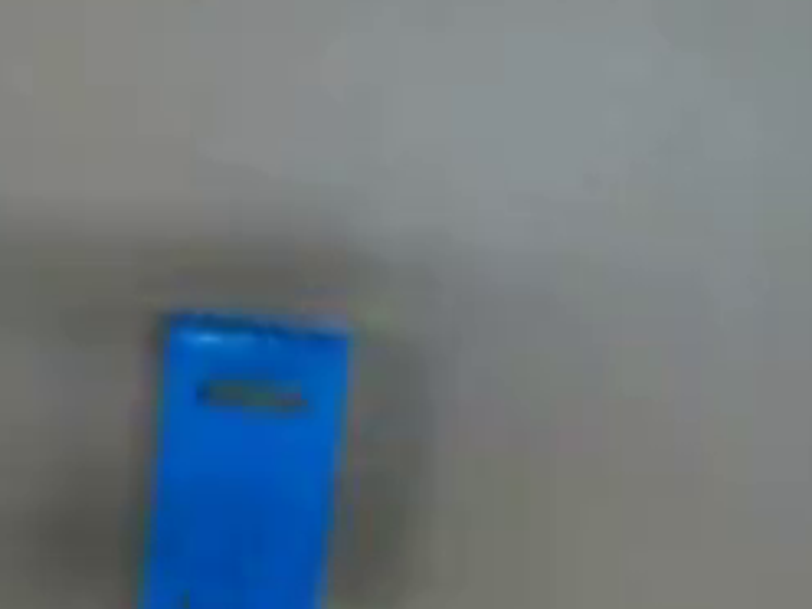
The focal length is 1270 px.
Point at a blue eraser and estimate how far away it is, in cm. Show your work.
Position in the image: (253, 387)
Endpoints: (153, 496), (329, 512)
Span in pixels = √((329 - 153)² + (512 - 496)²) = 177 px
Physical span ≈ 5.1 cm
Depth = focal length · physical span / span in pixels = 1270 · 5.1 / 177 = 36.6 cm
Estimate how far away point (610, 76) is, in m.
0.38
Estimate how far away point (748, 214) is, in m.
0.38
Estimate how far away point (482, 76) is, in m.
0.38
